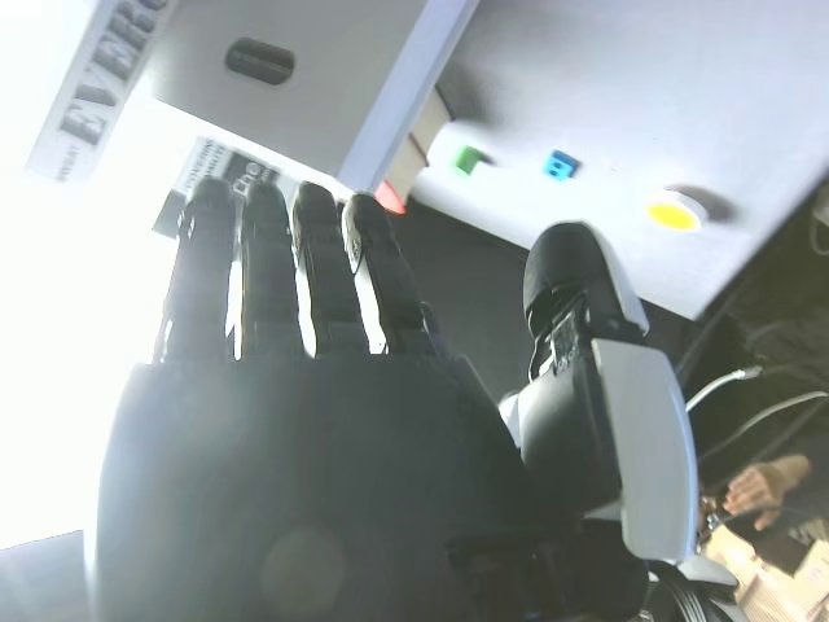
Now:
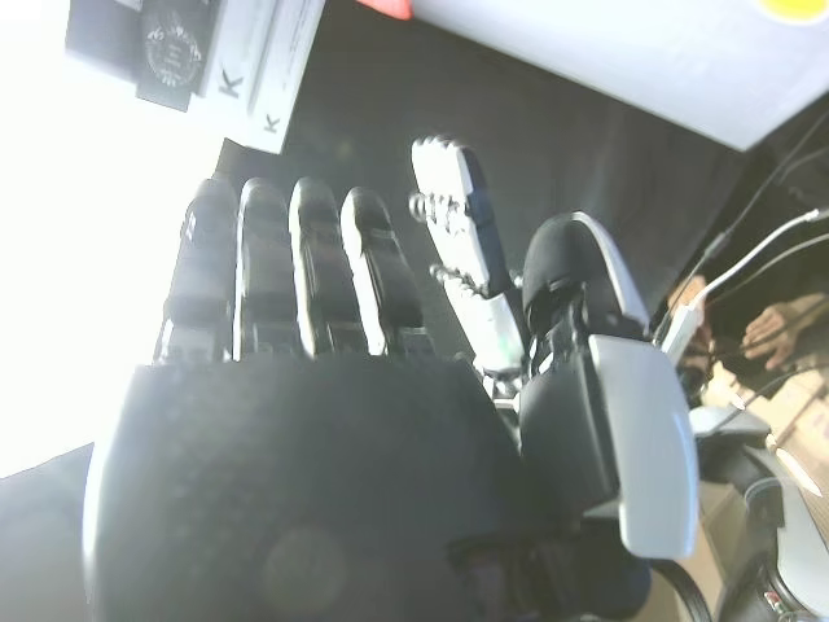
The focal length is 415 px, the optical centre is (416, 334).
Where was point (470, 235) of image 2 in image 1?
hidden
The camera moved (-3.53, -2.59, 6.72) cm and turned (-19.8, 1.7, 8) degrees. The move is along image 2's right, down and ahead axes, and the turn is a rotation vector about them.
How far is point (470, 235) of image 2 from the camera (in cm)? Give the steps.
Match in image 1: hidden, so can't triangulate
Estimated depth ~ 29.7 cm
